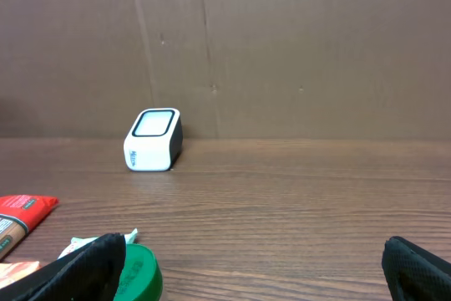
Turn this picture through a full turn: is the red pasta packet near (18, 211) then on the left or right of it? left
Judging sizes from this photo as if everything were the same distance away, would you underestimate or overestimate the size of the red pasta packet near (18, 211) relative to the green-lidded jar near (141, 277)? underestimate
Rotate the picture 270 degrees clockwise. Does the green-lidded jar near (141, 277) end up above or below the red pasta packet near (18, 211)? above
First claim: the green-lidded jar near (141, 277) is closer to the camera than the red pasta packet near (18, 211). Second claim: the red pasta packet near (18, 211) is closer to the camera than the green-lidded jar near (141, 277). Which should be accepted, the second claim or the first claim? the first claim
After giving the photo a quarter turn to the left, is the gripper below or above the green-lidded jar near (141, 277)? above
